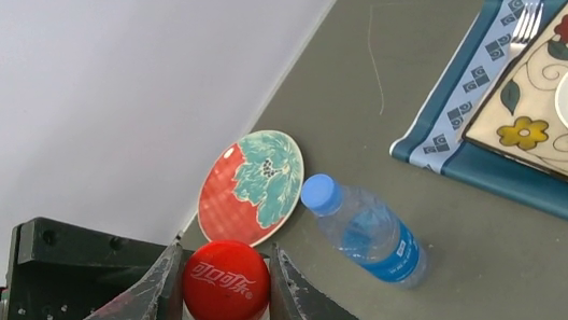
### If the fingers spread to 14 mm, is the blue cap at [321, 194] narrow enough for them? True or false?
False

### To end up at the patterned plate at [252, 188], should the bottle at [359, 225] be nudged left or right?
Left

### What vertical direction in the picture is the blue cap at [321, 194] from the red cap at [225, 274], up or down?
Up

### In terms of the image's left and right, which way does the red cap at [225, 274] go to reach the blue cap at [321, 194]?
Right

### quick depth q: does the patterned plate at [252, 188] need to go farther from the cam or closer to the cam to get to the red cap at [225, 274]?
Closer

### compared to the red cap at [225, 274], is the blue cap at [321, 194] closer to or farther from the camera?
Farther

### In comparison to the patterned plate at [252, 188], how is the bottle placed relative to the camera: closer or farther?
Closer

